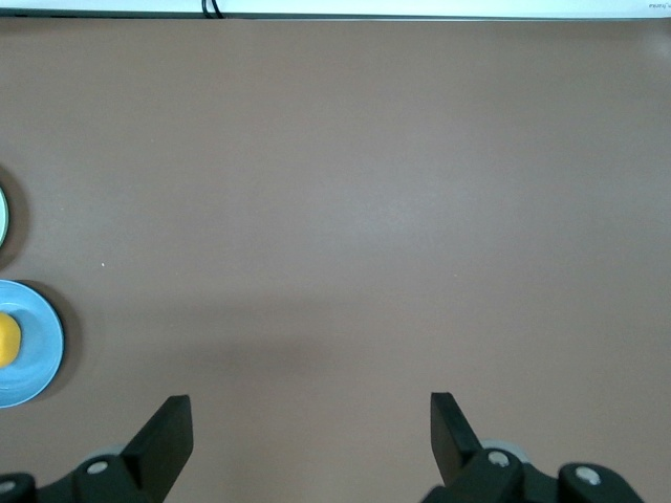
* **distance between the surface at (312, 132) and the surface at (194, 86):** 20 cm.
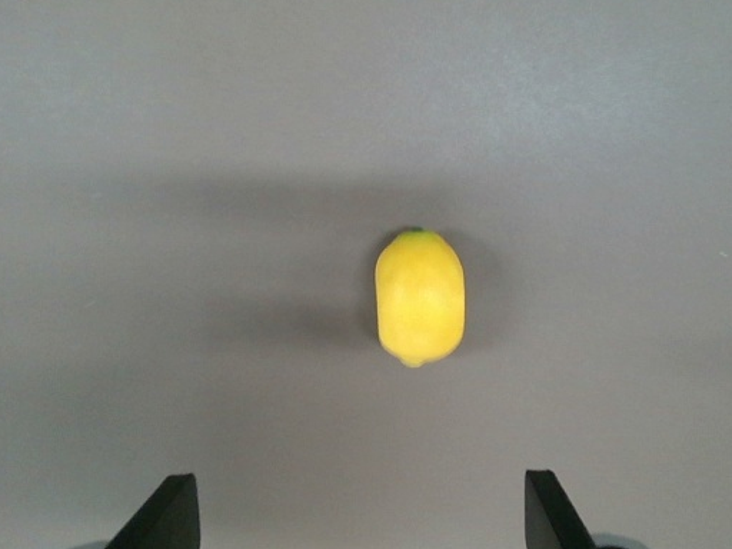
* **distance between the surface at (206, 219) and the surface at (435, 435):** 23 cm.
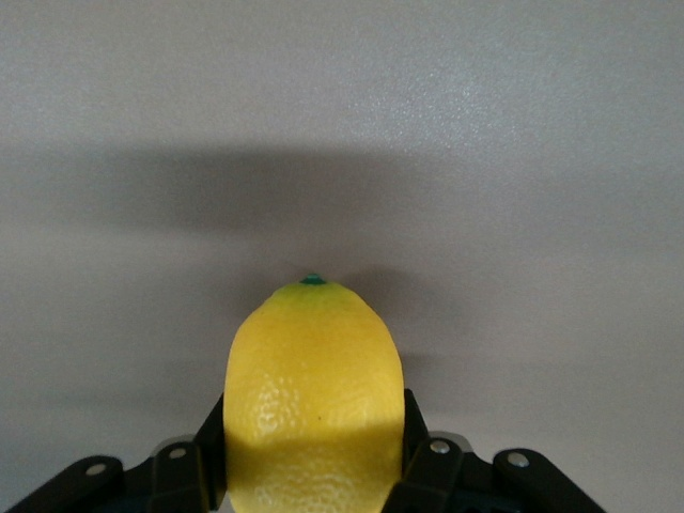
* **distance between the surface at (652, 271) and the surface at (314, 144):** 13 cm.
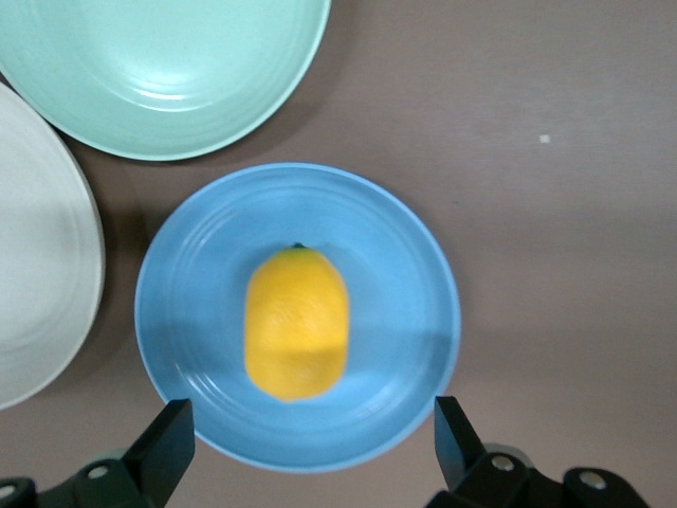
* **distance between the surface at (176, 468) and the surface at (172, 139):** 18 cm.
